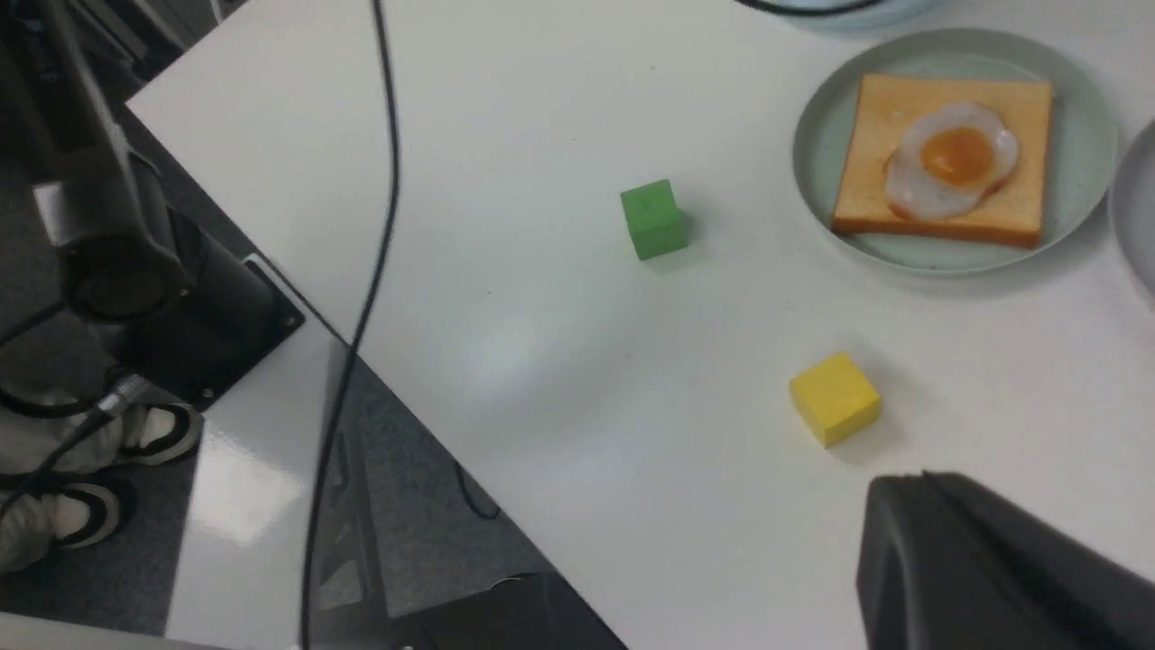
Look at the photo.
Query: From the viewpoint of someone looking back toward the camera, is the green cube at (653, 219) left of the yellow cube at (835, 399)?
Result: no
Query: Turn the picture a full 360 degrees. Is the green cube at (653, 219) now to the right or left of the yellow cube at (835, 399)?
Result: left
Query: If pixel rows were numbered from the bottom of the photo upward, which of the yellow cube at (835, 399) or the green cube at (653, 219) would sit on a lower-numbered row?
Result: the yellow cube
